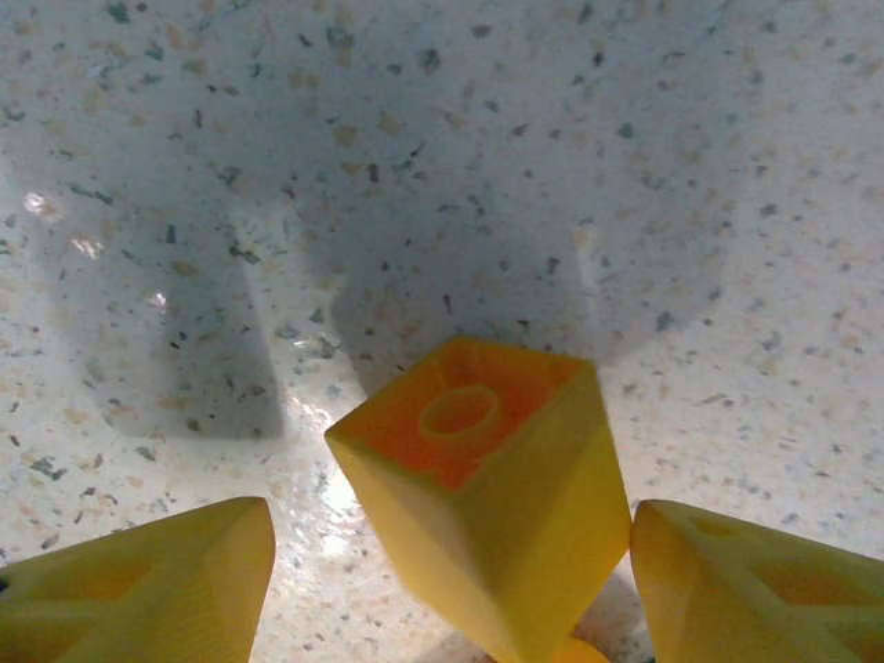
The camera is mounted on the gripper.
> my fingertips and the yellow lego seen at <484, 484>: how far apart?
The yellow lego seen at <484, 484> lies roughly 1.0 inches from the fingertips.
